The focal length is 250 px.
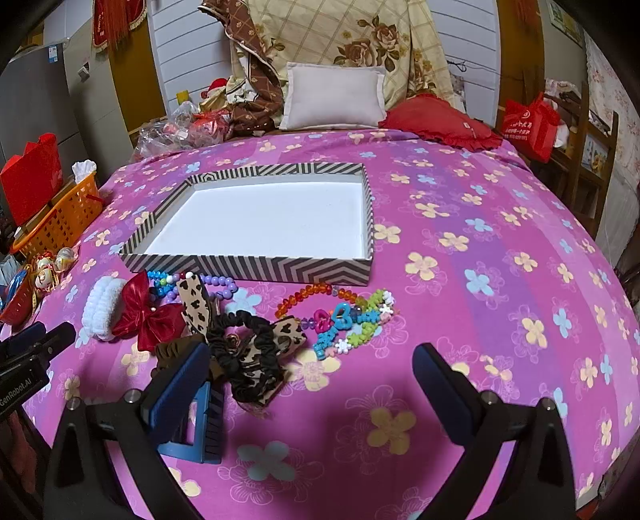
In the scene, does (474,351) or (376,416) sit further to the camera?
(474,351)

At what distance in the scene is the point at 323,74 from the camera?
760 millimetres

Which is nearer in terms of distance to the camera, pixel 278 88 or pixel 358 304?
pixel 358 304

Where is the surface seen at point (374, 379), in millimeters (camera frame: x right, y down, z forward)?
(50, 82, 172)

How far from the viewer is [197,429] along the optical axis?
129mm

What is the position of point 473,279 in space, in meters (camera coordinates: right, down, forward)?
(0.182, 0.006, 0.226)

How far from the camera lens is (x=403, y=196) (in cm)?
34.8

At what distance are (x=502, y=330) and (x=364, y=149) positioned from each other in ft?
1.565

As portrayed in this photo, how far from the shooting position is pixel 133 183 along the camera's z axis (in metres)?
0.563

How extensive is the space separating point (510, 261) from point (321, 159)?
0.406 meters

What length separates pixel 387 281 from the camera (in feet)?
0.781

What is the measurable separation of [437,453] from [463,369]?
0.074 meters

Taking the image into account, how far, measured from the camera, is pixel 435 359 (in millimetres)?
84

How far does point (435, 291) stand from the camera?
223 millimetres

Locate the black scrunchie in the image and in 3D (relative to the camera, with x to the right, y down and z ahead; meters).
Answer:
[244,360], at (-0.048, 0.065, 0.172)

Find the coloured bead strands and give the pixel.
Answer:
(344, 316)

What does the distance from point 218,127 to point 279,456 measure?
1020mm

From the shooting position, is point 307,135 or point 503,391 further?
point 307,135

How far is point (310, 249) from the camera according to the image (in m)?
0.280
